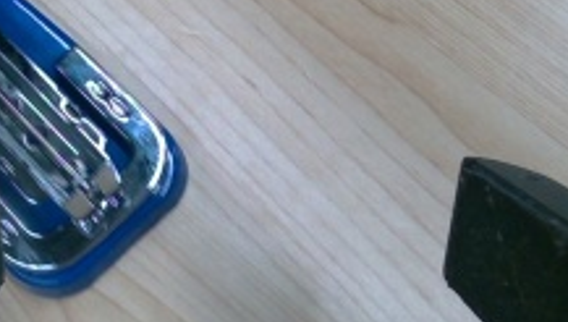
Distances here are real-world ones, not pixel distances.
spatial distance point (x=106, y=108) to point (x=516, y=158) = 12.1 cm
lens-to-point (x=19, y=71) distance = 15.7 cm
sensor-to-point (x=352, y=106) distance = 17.8 cm
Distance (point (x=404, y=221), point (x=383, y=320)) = 2.8 cm
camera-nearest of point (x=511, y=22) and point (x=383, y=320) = point (x=383, y=320)
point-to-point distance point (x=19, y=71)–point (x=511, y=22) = 15.4 cm
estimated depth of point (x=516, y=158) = 18.0 cm
